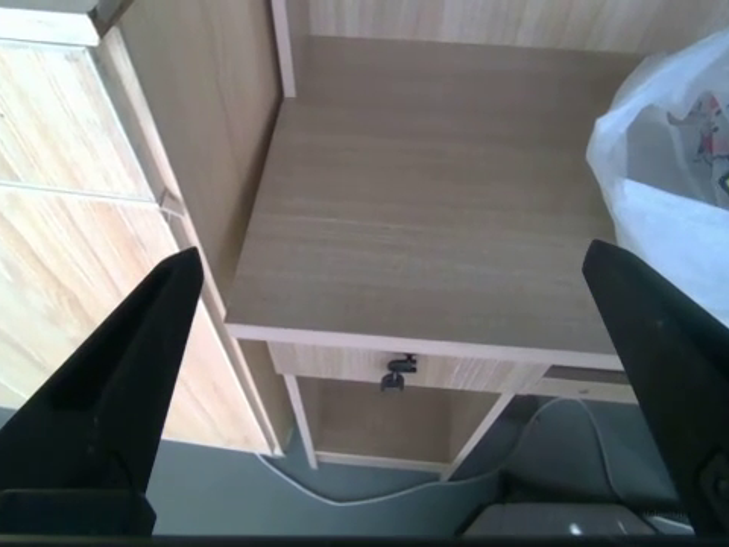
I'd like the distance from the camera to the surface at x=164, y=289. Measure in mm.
110mm from the camera.
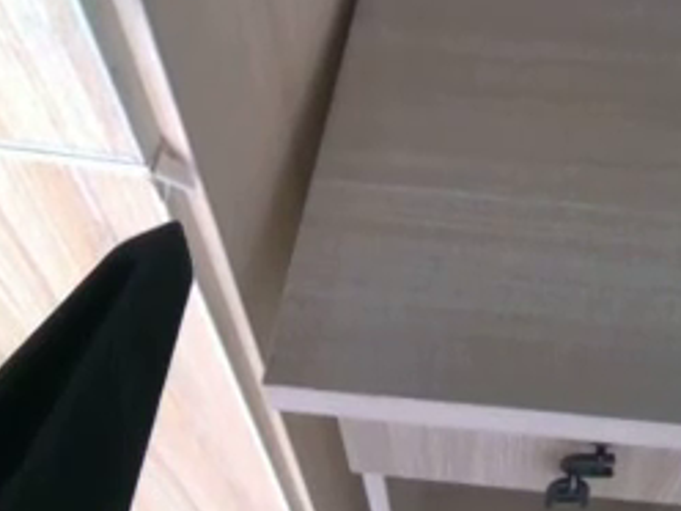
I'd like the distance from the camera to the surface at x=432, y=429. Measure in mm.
503mm from the camera.
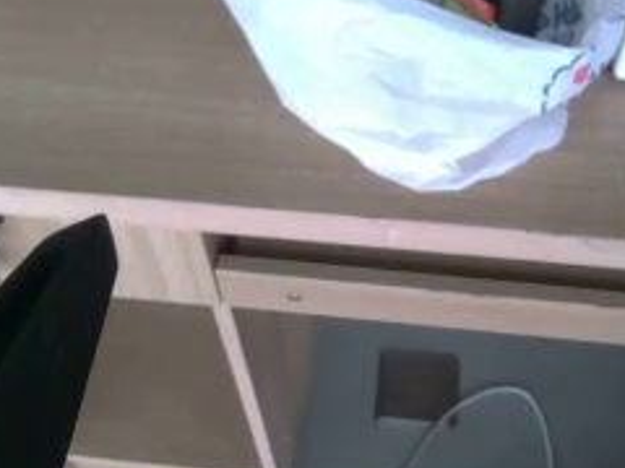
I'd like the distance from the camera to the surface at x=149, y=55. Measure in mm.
595mm from the camera.
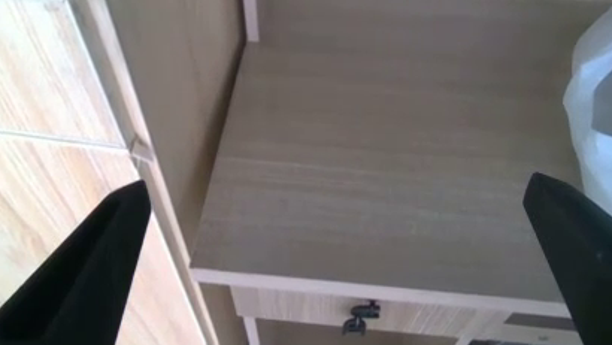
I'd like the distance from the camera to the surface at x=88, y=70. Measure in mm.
323mm from the camera.
